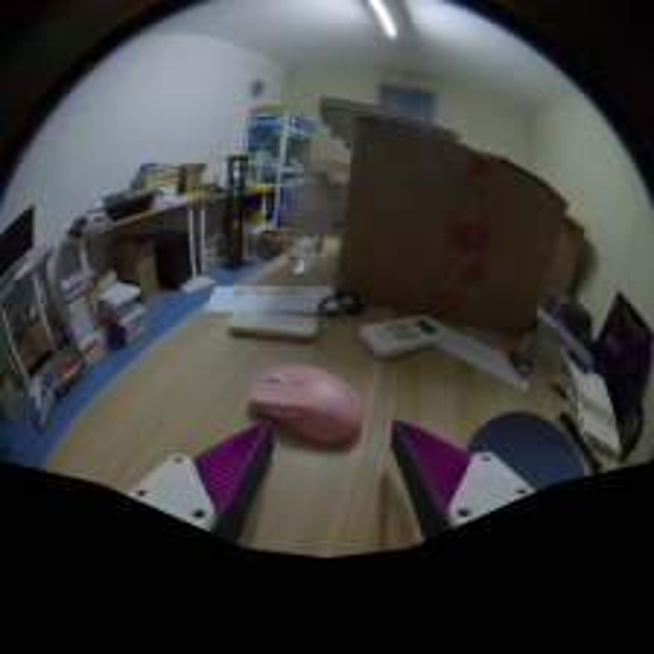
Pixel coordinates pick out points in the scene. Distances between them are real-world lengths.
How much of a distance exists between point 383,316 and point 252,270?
2.211 meters

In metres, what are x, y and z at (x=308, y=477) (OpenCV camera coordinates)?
(-0.016, 0.122, 0.180)

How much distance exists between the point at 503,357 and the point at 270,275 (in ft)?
1.526

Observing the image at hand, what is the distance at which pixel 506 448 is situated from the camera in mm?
199

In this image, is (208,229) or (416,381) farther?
(208,229)

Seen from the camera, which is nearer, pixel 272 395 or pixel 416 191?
pixel 272 395

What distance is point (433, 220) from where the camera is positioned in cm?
34.2

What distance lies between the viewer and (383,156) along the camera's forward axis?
12.10 inches

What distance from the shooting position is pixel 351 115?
299 millimetres

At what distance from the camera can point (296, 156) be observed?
117.92 inches

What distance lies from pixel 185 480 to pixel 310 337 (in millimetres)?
263

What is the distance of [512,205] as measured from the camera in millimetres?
294

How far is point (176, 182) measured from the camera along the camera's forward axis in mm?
1785

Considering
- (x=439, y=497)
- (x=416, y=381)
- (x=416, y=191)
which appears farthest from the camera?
(x=416, y=191)

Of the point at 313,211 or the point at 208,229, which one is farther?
the point at 208,229

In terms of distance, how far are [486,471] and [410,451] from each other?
43 millimetres

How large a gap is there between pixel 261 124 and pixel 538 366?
375.3 cm

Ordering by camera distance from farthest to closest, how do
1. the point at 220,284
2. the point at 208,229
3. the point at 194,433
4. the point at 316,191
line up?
the point at 208,229, the point at 220,284, the point at 316,191, the point at 194,433

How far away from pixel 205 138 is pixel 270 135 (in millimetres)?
885

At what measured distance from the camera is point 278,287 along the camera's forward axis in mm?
462

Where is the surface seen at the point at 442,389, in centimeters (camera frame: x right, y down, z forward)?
(13.9, 7.6, 28.0)

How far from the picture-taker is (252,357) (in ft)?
0.970

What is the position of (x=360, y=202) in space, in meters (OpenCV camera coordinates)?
(0.050, -0.187, 0.353)
